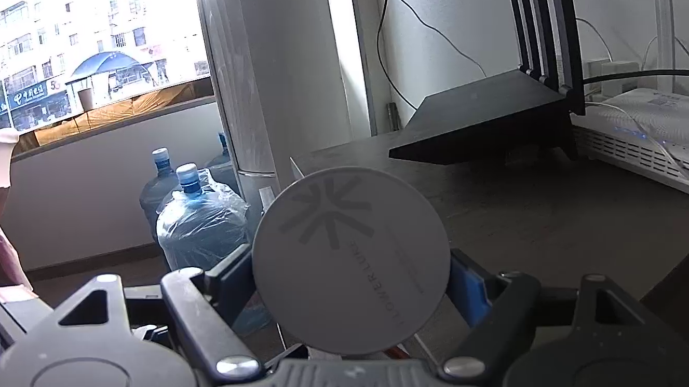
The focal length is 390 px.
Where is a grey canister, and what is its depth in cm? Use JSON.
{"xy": [351, 260], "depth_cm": 12.1}
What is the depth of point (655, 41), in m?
0.370
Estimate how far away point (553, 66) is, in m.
0.339
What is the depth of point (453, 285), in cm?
12.1
